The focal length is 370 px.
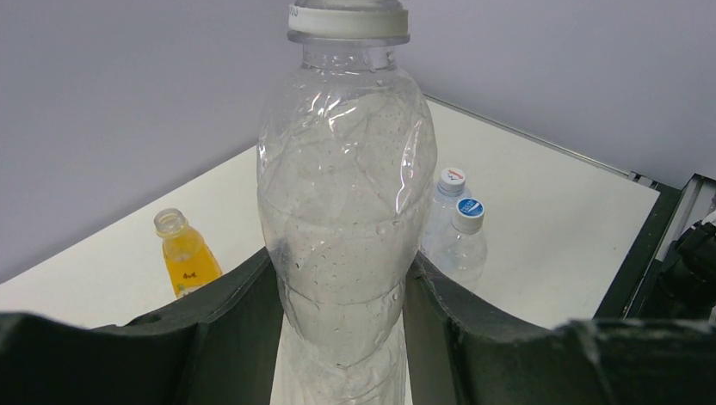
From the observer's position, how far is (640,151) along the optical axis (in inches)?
29.17

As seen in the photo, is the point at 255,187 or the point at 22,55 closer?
the point at 22,55

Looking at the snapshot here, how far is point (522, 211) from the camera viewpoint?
664 mm

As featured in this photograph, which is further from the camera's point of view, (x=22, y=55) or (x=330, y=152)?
(x=22, y=55)

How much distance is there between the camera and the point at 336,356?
116mm

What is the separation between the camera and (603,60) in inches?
27.75

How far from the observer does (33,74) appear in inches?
19.82

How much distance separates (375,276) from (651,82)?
809mm

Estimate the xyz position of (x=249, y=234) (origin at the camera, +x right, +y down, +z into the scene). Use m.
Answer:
(-0.188, 0.055, 0.642)

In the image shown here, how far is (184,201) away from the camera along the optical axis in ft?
2.315

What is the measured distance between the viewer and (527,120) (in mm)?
875

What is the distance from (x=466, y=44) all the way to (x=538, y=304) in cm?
63.1

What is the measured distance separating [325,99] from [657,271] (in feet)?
2.216

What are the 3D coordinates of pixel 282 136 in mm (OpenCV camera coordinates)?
(-19, -17, 94)

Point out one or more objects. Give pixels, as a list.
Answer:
- clear bottle [347,194]

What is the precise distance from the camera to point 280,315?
0.129 meters

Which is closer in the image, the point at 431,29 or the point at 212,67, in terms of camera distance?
the point at 212,67

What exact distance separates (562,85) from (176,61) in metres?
0.752
